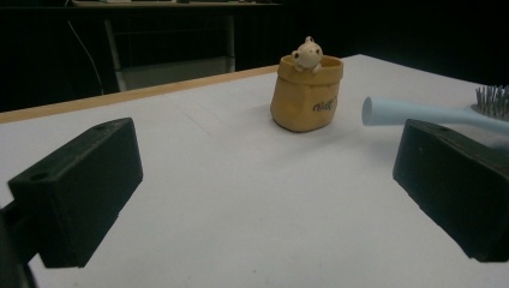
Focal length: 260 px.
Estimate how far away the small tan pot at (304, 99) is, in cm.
31.5
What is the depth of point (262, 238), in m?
0.184
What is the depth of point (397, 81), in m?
0.506
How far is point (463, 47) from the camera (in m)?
0.638
